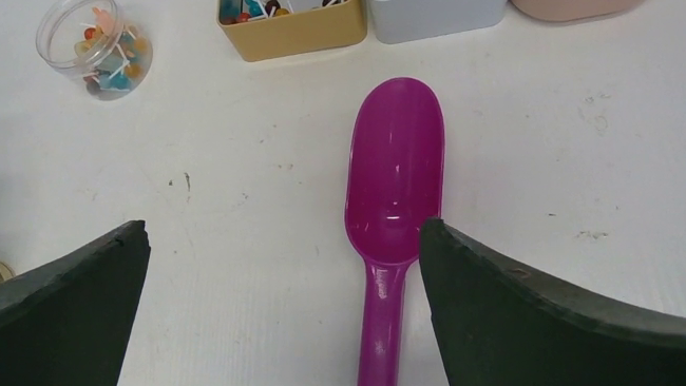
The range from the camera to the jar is 38 cm.
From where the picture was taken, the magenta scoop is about 29 cm away.
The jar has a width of 10 cm.
